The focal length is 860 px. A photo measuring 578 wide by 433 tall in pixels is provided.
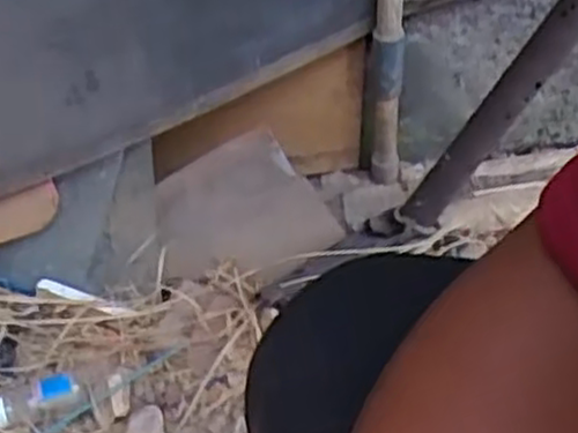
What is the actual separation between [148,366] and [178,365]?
1.26 inches

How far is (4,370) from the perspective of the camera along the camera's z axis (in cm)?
88.6

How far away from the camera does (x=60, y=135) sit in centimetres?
89.0

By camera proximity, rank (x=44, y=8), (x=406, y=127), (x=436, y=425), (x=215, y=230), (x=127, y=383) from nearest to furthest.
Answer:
(x=436, y=425)
(x=44, y=8)
(x=127, y=383)
(x=215, y=230)
(x=406, y=127)

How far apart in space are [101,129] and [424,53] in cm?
40.7

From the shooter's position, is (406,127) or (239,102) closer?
(239,102)

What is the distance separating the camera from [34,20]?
0.801 metres

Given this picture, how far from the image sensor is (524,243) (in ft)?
1.160

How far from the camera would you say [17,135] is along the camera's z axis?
0.870 metres

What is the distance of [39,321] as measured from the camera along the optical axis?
3.040 ft

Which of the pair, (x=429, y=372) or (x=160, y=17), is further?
(x=160, y=17)

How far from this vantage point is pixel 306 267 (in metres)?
0.961

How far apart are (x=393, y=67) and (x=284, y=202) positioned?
8.11 inches

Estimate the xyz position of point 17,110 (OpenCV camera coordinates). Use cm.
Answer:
(-27.1, -10.6, 84.6)

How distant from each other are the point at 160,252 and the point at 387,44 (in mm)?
355

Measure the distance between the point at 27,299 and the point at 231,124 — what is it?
301 millimetres

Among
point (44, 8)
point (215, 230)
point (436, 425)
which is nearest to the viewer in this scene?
point (436, 425)

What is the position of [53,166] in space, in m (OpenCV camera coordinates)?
(-0.252, -0.053, 0.905)

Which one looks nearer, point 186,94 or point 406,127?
point 186,94

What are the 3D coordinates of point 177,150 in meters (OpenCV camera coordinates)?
(-0.125, -0.073, 0.954)

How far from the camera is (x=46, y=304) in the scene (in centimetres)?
93.5

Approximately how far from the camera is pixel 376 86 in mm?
1033

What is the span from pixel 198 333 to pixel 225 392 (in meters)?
0.074
